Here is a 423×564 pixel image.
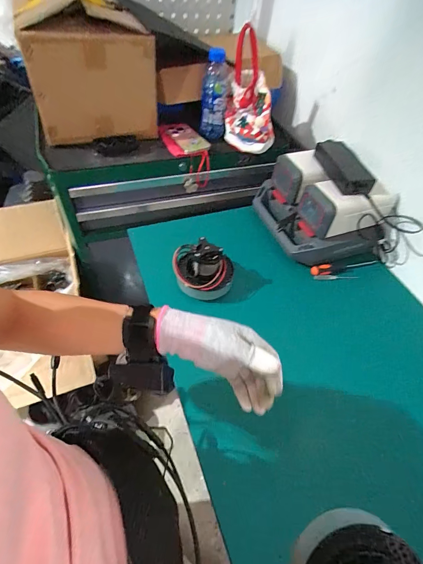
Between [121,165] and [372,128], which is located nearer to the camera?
[121,165]

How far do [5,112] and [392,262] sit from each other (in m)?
1.437

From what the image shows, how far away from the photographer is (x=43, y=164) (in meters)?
0.730

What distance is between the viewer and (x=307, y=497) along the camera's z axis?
485mm

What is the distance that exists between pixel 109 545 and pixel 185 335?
7.68 inches

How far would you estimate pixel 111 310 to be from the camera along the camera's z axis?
34.3 cm

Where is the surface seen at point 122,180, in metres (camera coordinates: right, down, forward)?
(-0.223, -0.256, 0.772)

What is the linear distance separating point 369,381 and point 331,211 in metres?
0.384

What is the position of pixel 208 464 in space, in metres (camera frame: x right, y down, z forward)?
(-0.004, 0.297, 0.500)

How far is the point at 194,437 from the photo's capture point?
525 millimetres

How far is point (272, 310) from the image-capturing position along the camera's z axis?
29.37 inches

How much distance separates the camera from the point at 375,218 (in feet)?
2.389

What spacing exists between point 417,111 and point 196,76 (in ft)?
2.004

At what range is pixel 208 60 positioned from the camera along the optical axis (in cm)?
77.5

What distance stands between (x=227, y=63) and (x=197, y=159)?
243mm

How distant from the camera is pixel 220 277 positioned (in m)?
0.653

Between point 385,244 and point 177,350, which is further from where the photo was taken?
point 385,244

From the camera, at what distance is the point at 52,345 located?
340mm

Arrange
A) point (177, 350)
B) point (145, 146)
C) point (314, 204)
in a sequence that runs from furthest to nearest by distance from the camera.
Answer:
point (145, 146)
point (314, 204)
point (177, 350)

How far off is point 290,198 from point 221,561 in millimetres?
1137

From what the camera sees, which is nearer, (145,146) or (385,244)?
(385,244)

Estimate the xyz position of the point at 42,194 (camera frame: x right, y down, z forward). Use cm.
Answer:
(-69.3, -36.0, 126.0)

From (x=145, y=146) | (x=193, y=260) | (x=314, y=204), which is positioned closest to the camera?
(x=193, y=260)
